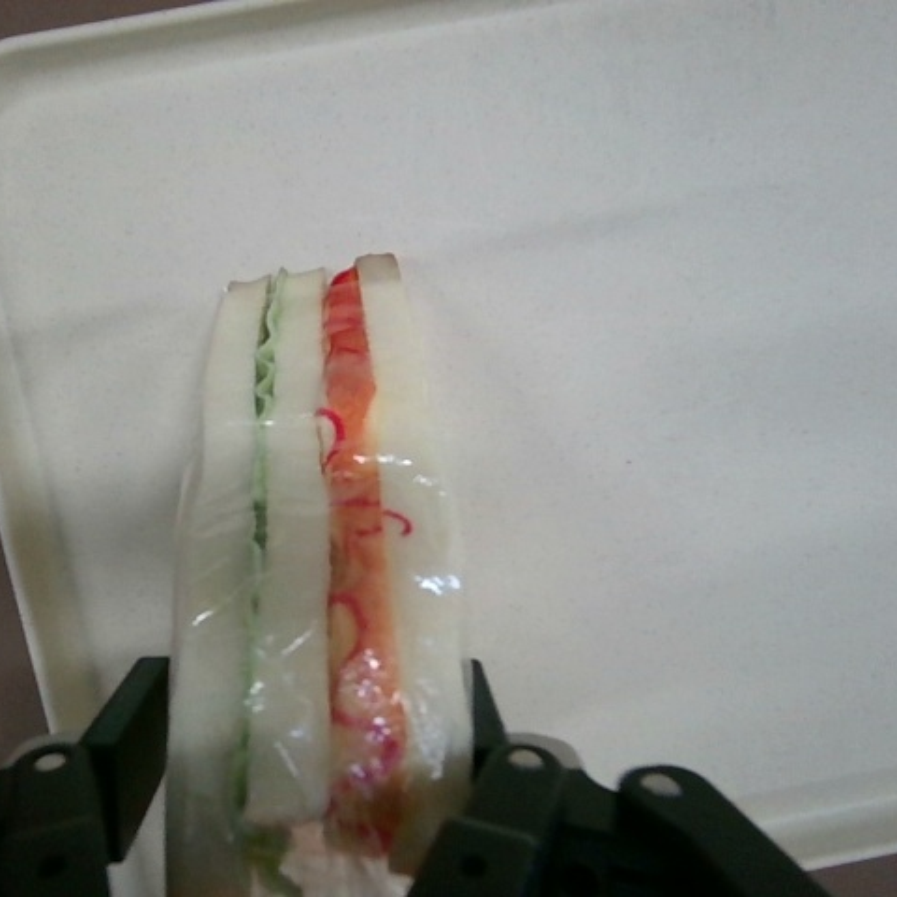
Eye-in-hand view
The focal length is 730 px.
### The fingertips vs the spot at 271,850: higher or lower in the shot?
Higher.

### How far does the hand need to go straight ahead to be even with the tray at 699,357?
2.2 in.

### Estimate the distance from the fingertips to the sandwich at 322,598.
2.0 in.

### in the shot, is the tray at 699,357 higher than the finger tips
Yes.

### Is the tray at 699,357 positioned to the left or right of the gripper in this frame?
Right.

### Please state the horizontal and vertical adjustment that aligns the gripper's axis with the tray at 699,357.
Right: 4.2 in, then up: 2.9 in.

